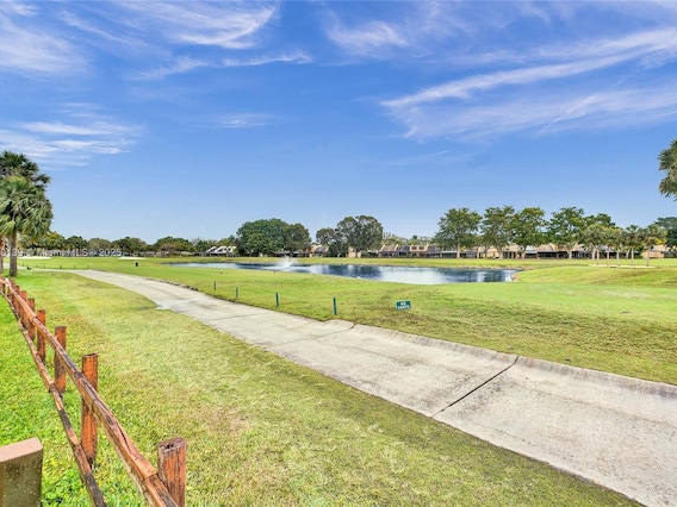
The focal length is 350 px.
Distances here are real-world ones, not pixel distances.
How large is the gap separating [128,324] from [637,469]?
1340 cm

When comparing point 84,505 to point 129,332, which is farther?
point 129,332

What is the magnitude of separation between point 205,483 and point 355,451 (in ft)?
5.92

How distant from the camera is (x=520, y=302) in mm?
12284

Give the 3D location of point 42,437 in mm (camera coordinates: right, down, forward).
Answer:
(-3744, 2340, 4568)

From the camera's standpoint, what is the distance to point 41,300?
56.6ft

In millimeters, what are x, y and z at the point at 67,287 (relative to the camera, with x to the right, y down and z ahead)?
(-17388, 2222, 23139)

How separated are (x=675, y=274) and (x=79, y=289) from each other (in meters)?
40.3

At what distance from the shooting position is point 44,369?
20.6ft

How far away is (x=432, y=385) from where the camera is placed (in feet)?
22.7

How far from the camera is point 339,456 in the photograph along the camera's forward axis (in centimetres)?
443

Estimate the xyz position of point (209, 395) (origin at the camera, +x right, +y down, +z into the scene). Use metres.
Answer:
(-2.26, 2.51, 6.22)

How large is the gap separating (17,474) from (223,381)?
4.91 meters

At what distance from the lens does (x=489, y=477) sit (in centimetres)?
409

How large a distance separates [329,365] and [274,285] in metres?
17.7

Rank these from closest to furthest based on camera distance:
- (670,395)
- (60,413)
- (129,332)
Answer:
(60,413)
(670,395)
(129,332)

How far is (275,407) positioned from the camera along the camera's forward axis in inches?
228

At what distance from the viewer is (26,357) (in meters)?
7.82

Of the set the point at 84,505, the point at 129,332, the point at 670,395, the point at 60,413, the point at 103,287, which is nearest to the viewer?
the point at 84,505

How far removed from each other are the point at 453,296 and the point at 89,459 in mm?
12920

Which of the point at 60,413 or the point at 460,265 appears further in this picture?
the point at 460,265

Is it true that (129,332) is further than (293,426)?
Yes

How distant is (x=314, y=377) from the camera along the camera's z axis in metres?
7.31
